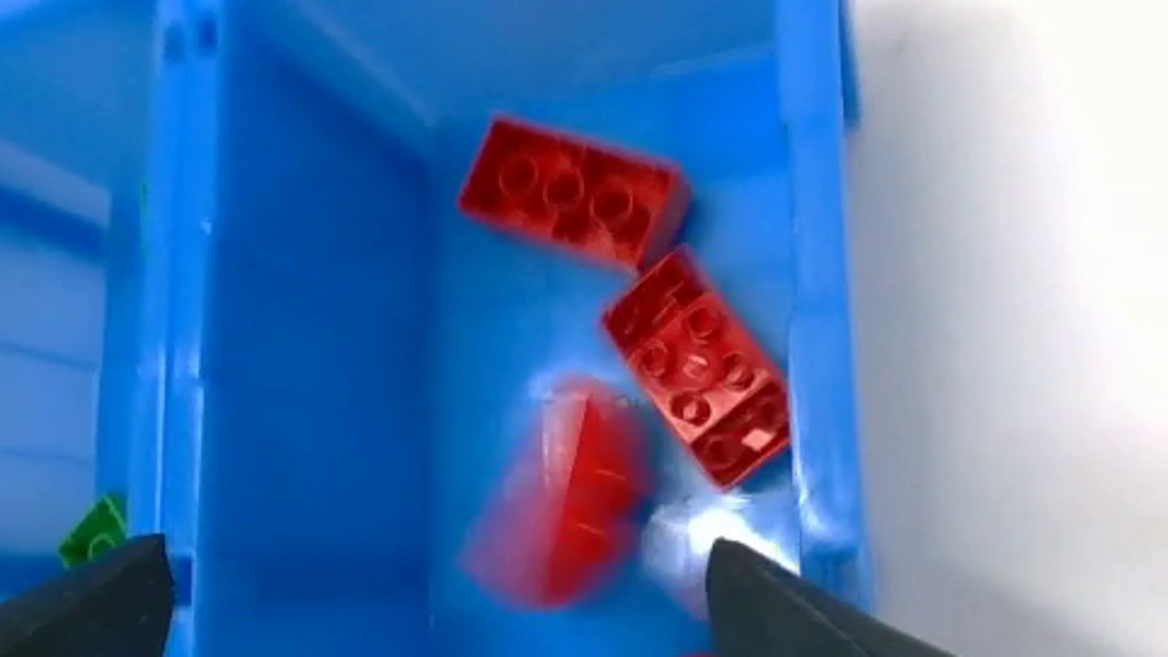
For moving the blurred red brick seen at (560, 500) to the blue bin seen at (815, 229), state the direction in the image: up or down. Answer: up
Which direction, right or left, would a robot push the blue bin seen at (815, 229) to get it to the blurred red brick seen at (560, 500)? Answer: left
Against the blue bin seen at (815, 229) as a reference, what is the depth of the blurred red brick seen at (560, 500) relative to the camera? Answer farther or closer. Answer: farther
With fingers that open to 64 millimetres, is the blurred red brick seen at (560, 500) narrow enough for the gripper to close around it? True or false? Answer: True.
